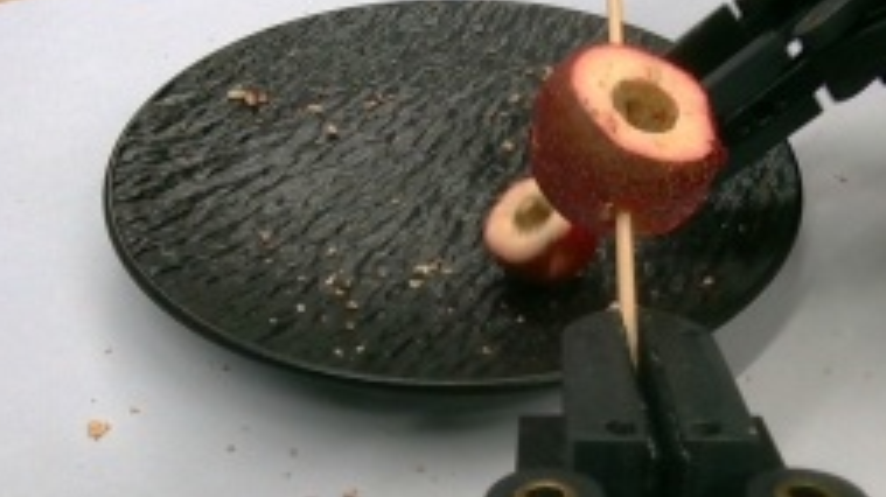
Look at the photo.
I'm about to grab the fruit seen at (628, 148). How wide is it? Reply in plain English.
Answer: The true width of the fruit seen at (628, 148) is 0.024m.
